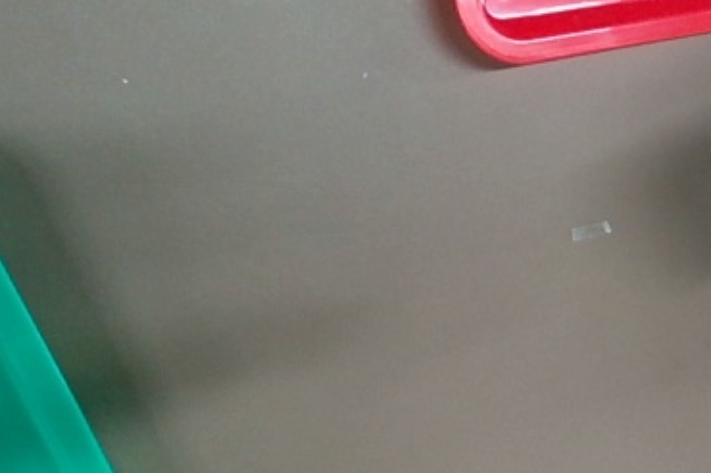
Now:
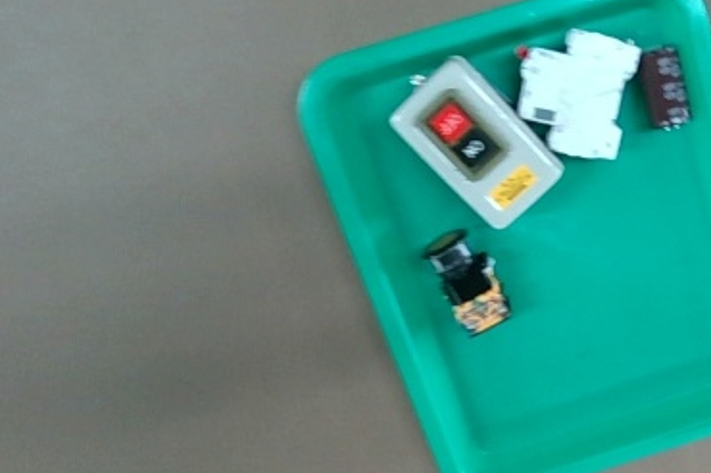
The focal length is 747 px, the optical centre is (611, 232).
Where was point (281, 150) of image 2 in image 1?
out of view
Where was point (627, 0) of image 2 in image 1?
out of view
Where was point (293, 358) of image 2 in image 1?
out of view
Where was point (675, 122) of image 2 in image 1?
out of view
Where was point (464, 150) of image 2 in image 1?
out of view
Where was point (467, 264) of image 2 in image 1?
out of view
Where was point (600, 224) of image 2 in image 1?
out of view
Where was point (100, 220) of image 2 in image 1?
out of view
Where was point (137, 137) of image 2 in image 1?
out of view
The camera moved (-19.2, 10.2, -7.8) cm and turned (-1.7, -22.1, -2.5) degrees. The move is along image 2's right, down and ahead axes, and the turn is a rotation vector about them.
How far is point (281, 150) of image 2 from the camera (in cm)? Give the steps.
Match in image 1: out of view, so can't triangulate
Depth ≈ 48.7 cm
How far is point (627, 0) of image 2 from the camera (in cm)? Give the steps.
Match in image 1: out of view, so can't triangulate
Depth ≈ 47.7 cm
